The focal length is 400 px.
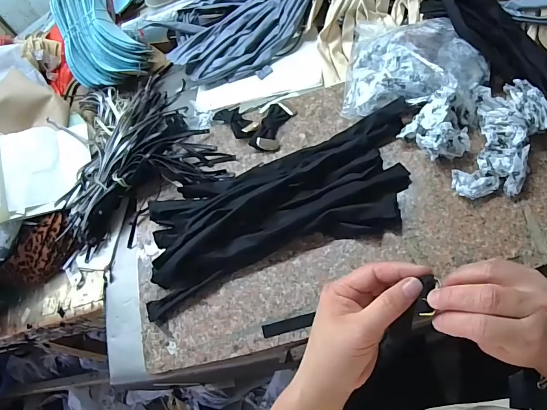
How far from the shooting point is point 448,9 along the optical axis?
0.480 meters

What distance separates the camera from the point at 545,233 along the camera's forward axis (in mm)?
373

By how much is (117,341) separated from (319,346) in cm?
35.4

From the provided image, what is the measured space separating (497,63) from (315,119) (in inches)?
10.40

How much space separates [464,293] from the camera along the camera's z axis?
0.751 ft

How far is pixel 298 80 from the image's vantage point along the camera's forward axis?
60.5 cm

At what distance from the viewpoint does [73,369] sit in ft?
4.052

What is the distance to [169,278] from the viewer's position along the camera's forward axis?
47.7cm

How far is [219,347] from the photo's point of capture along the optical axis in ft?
1.446

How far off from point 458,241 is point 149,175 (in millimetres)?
431

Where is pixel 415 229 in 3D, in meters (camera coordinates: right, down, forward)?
(0.159, 0.027, 0.428)

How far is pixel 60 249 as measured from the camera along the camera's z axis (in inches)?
23.01

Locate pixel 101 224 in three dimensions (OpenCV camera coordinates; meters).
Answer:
(-0.266, 0.025, 0.571)

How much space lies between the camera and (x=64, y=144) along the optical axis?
2.129 feet

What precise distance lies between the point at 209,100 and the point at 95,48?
0.279 metres

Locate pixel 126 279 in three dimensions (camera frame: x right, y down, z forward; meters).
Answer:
(-0.214, 0.101, 0.538)
